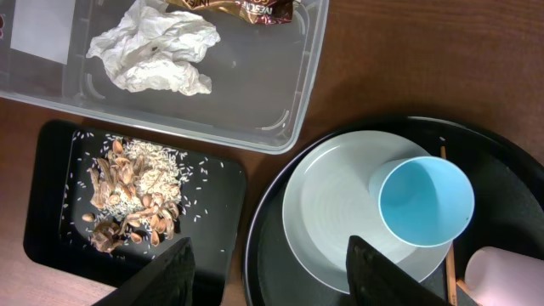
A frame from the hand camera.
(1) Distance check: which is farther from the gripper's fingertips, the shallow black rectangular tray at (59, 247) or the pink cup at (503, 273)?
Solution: the shallow black rectangular tray
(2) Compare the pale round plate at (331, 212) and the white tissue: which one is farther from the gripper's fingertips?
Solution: the white tissue
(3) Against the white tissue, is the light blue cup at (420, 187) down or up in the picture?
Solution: down
